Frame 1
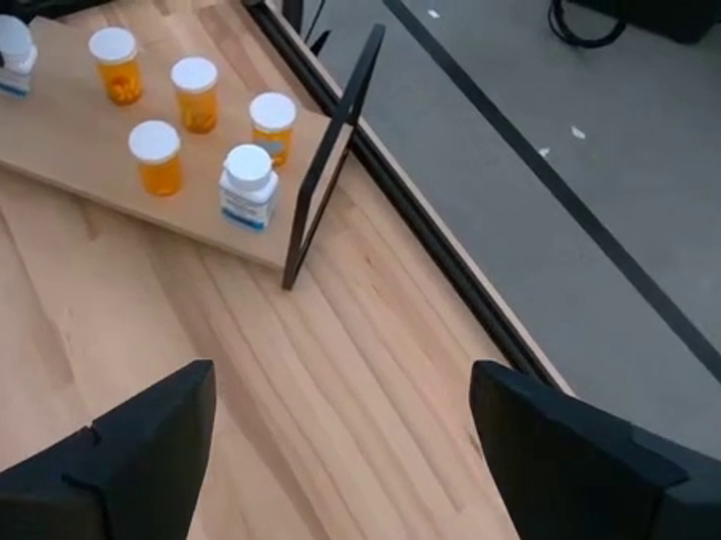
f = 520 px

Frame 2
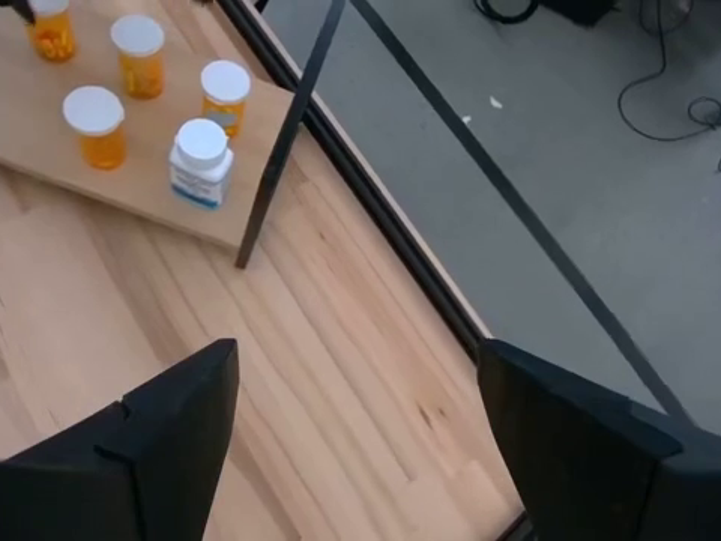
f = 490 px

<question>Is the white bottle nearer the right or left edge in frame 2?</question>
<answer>left</answer>
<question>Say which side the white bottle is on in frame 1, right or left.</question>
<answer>left</answer>
